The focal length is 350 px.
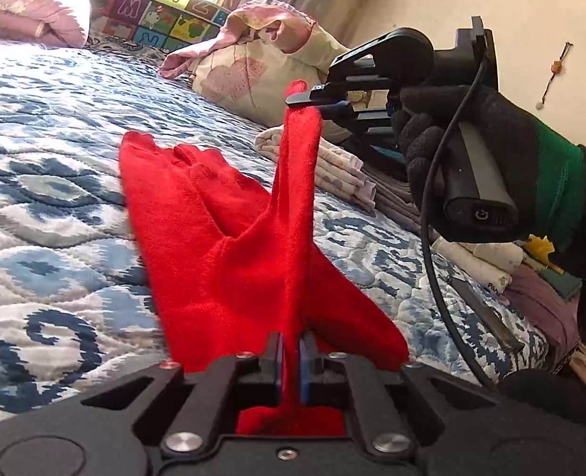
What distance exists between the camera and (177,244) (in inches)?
9.05

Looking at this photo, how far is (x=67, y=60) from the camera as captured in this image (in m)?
0.740

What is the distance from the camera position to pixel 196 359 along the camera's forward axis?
0.161 metres

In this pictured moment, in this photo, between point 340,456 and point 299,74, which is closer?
point 340,456

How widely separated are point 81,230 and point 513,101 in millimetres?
1606

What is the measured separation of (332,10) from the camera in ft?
6.210

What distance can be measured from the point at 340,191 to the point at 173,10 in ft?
4.963

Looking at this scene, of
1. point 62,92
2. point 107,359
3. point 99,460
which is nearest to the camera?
point 99,460

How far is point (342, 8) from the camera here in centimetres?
191.8

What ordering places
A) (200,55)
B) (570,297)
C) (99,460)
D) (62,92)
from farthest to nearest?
1. (200,55)
2. (570,297)
3. (62,92)
4. (99,460)

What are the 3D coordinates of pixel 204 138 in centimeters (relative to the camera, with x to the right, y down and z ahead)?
(-14.7, -16.8, 56.1)

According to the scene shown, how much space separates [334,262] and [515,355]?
33.4 centimetres

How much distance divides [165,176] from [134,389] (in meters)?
0.260

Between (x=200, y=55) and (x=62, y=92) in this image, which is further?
(x=200, y=55)

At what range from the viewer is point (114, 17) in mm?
1342

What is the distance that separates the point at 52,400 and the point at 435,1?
220.7 centimetres

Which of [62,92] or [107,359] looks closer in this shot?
[107,359]

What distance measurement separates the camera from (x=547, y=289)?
707 millimetres

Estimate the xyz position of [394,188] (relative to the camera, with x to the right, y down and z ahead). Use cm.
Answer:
(22.6, -11.2, 75.4)

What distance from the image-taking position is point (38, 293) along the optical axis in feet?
0.472

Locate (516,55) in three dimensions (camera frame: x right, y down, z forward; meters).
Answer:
(1.011, -0.847, 1.197)

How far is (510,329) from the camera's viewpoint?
509mm

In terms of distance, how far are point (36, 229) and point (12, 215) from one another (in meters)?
0.022
